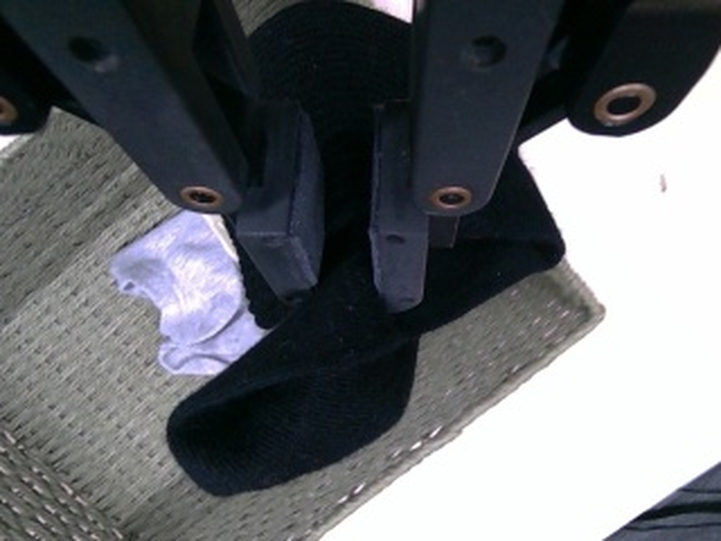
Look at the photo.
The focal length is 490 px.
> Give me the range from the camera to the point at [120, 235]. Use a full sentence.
The range from the camera to the point at [120, 235] is 346 mm.
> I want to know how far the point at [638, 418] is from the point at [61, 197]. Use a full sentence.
The point at [61, 197] lies at a distance from the point at [638, 418] of about 456 mm.
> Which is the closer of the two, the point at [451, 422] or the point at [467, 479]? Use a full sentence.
Checking the point at [451, 422] against the point at [467, 479], the one with less depth is the point at [451, 422].
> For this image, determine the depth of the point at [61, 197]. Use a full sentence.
The photo places the point at [61, 197] at a depth of 341 mm.
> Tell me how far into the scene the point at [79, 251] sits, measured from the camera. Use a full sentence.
The camera sees the point at [79, 251] at a depth of 349 mm.
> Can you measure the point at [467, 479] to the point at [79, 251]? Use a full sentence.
The straight-line distance between the point at [467, 479] and the point at [79, 251] is 337 mm.
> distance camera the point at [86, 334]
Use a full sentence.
The photo places the point at [86, 334] at a depth of 363 mm.
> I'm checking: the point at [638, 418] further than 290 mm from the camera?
yes
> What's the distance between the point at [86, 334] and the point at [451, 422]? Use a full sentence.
Measured in 3D, the distance from the point at [86, 334] to the point at [451, 422] is 270 mm.
